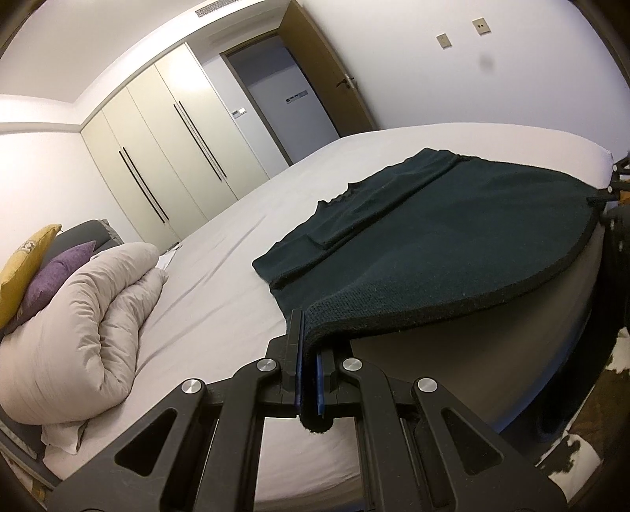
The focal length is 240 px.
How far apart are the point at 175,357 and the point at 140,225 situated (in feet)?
6.676

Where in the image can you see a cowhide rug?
(571,461)

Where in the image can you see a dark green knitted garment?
(453, 236)

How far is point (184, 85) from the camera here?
158.4cm

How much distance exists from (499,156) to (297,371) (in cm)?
62.1

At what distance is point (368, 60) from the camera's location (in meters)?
1.460

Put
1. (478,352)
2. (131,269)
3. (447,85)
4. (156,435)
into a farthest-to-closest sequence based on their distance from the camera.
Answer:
(447,85) > (131,269) > (478,352) > (156,435)

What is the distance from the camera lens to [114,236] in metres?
1.377

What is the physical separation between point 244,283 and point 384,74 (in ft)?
6.387

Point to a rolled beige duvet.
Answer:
(91, 315)

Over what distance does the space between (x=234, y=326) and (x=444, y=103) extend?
1810 millimetres

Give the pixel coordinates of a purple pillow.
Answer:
[59,272]

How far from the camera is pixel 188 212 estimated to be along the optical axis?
2051 mm

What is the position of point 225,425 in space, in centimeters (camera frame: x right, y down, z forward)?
(-2.2, 4.6, 5.1)

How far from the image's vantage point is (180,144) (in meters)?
1.800

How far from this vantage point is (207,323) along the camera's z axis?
0.483 meters

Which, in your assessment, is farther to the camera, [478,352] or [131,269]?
[131,269]

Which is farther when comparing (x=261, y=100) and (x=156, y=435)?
(x=261, y=100)

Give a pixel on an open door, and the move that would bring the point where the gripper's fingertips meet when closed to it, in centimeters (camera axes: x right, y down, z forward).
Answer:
[323, 65], offset (15.0, -192.6, 170.7)

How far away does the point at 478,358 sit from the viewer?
17.2cm

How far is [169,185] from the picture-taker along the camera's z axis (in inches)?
74.58

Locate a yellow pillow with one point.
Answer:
[24, 268]

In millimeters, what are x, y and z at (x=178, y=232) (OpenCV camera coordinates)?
(-1244, -234, 2065)
